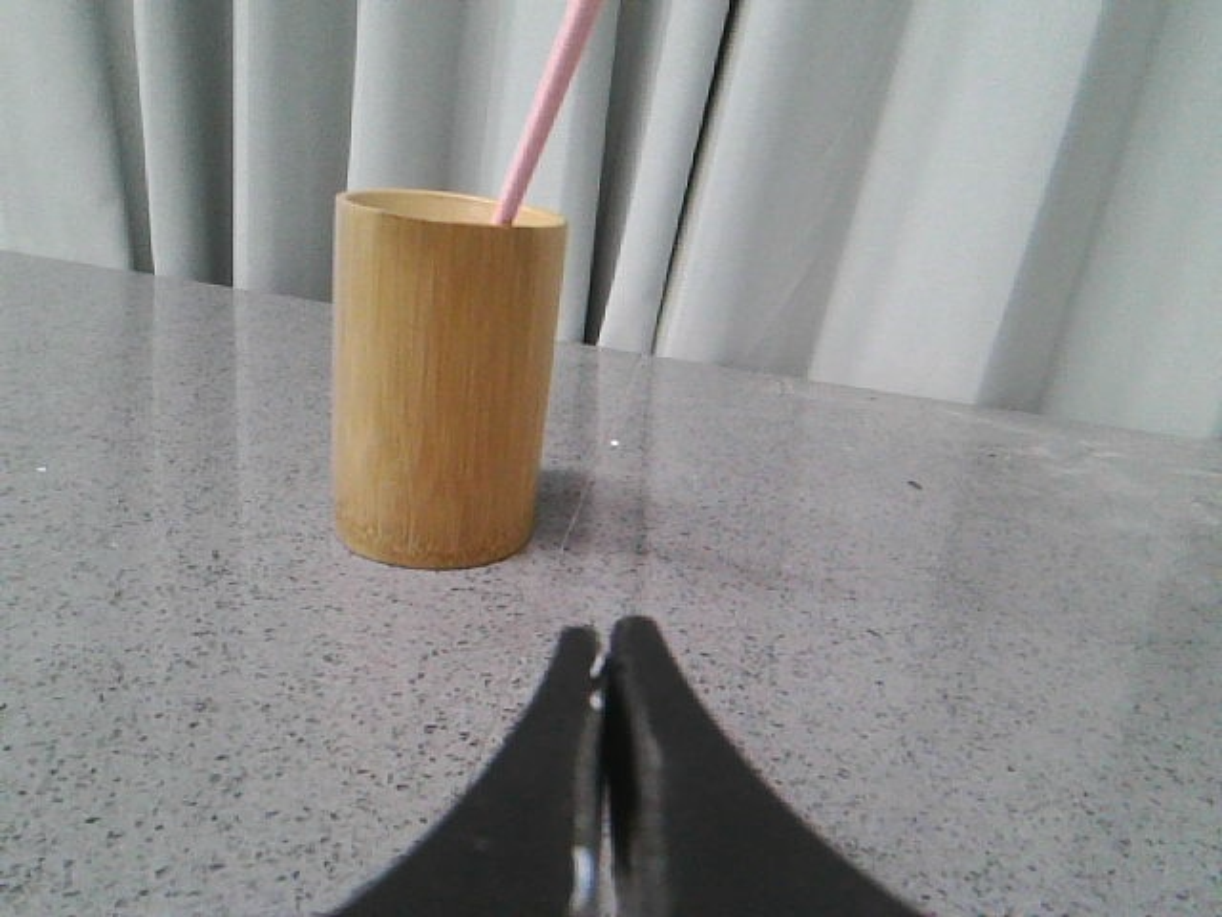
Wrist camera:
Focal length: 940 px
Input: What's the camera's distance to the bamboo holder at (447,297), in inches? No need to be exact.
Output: 12 inches
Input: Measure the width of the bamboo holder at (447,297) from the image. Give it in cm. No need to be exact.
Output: 8 centimetres
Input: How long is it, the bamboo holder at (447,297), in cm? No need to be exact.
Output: 15 centimetres
